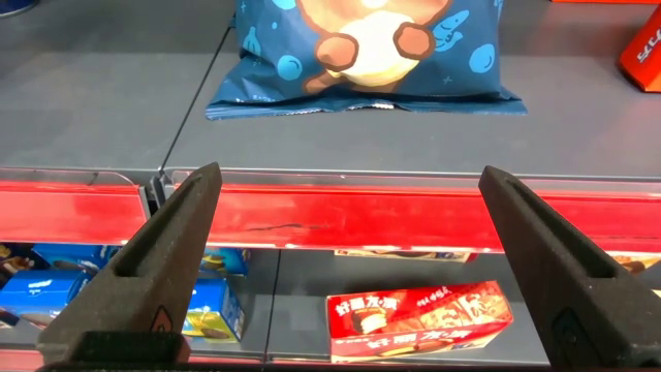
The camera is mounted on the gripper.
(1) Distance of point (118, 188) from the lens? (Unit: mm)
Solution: 193mm, roughly.
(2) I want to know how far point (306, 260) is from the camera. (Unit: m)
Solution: Estimated at 0.570m.
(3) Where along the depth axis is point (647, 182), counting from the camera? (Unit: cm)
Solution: The camera is 18.6cm from point (647, 182).
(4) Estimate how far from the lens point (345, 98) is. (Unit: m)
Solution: Close to 0.226m.
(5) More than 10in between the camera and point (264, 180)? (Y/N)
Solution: N
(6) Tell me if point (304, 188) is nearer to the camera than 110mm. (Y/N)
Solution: N
